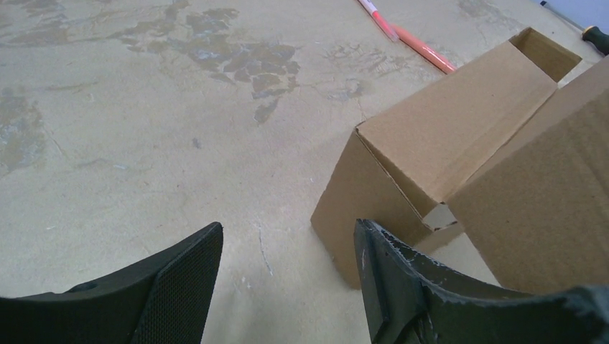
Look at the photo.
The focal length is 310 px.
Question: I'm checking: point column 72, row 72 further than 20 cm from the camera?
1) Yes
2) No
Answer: 1)

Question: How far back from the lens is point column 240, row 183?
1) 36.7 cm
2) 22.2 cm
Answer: 2)

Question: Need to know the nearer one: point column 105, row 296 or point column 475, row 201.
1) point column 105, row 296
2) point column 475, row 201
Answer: 1)

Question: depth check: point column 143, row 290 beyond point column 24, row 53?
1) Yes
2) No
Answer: 2)

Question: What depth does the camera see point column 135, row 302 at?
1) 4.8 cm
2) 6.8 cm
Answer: 2)

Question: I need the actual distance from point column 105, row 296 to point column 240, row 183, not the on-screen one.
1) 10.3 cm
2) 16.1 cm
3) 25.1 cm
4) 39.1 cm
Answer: 2)

